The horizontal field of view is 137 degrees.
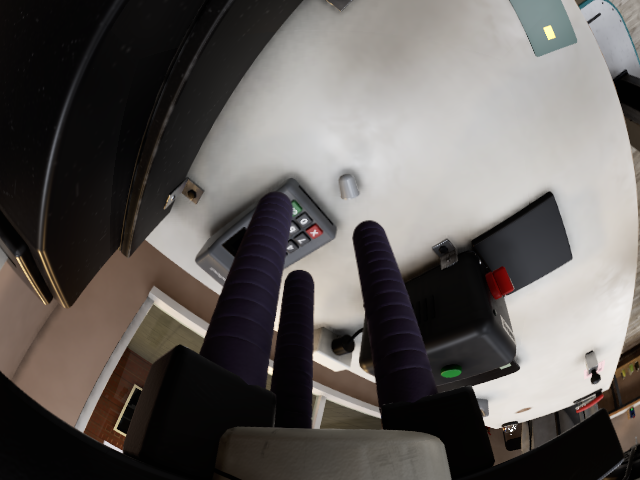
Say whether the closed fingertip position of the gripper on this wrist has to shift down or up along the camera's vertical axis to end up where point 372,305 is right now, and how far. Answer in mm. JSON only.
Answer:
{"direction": "down", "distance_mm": 24}

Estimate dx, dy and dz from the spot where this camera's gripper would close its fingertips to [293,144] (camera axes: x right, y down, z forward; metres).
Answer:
(-0.022, -0.089, 0.100)

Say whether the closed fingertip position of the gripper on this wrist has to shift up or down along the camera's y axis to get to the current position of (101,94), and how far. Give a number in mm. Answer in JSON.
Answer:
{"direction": "up", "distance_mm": 62}

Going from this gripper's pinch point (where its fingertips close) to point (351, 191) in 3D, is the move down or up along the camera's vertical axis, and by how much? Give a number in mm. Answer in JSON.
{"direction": "up", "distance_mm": 43}

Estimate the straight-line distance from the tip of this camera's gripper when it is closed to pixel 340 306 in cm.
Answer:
27.2

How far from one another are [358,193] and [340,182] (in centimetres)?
2.0

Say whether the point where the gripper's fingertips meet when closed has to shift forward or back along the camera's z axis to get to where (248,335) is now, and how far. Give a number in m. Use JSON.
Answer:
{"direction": "back", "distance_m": 0.085}

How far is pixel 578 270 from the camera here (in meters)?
0.250

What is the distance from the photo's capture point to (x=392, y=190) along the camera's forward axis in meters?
0.251

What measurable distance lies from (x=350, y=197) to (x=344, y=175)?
2.1 centimetres

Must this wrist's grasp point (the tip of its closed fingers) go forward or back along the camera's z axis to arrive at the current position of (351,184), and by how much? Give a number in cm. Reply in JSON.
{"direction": "forward", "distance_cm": 10.0}

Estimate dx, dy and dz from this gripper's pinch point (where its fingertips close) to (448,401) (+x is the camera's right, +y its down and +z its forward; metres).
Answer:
(0.034, 0.041, -0.089)

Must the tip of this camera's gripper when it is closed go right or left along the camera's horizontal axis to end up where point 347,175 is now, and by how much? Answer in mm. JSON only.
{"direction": "right", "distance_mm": 28}

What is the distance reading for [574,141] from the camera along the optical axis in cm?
16.2

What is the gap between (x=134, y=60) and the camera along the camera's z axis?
0.263 feet

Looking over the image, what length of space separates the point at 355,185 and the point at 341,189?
1.4cm

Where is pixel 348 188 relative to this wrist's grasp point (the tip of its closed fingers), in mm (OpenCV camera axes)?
(29, -46, 101)

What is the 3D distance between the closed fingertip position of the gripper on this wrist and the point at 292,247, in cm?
14.6

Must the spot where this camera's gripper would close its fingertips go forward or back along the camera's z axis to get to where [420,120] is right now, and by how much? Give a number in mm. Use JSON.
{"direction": "forward", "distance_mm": 60}

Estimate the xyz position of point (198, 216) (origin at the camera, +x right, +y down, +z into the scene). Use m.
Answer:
(-0.162, -0.031, 0.330)
